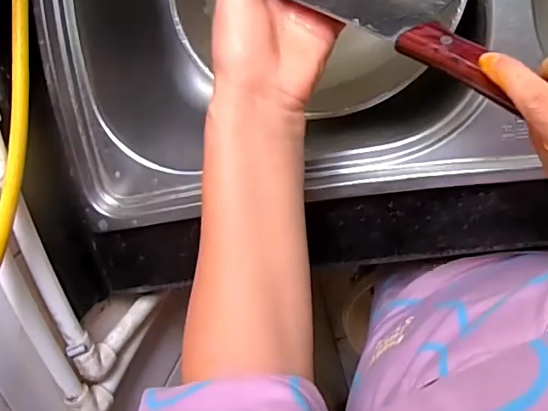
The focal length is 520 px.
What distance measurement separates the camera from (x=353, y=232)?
0.44 metres

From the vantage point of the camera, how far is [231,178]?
32.4cm

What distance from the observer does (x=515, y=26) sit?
0.35 metres

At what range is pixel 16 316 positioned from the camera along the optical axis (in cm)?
40.5

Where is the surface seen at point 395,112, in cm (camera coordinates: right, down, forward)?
(10.5, -8.4, 45.5)

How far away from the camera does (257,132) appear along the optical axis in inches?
12.50

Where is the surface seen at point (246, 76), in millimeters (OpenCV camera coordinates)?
(-20, -79, 315)

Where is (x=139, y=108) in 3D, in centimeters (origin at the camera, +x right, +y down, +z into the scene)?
(-13.7, -9.6, 50.4)

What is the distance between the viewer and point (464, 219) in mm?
408

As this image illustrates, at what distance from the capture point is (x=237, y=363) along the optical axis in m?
0.33

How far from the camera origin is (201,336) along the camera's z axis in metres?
0.34

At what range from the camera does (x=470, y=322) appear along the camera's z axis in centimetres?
35.8

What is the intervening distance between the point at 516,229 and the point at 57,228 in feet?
1.34
